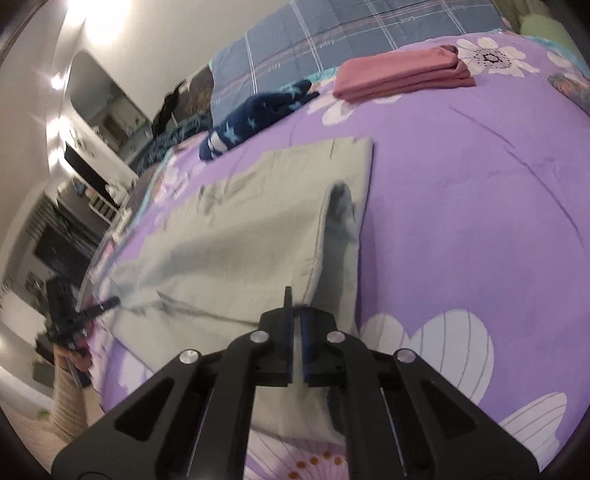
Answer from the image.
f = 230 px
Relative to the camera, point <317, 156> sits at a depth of 23.7 cm.
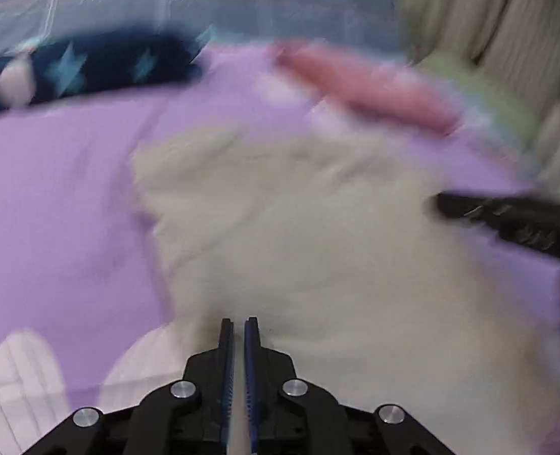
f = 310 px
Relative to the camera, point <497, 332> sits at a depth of 17.2 cm.
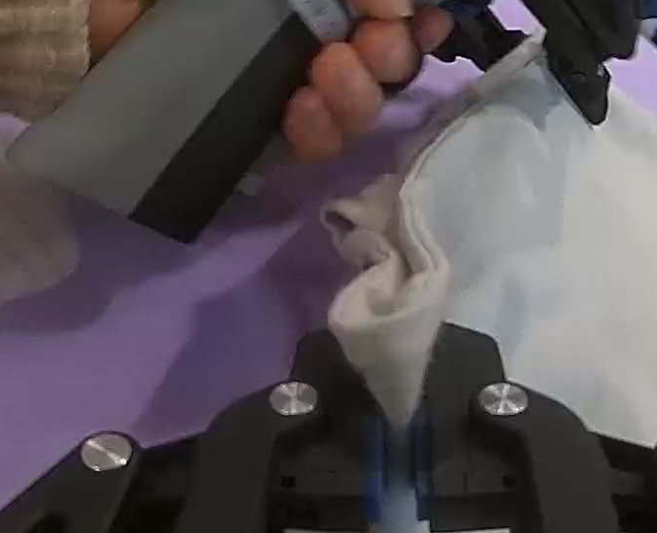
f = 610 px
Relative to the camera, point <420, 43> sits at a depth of 14.7 cm.
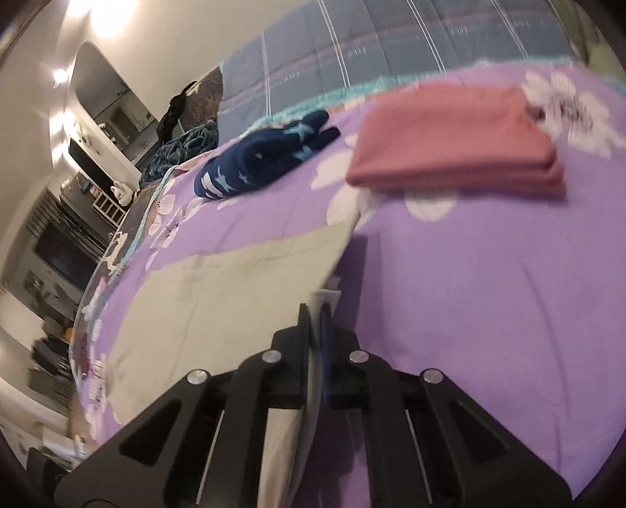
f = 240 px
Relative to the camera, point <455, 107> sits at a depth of 18.7 cm.
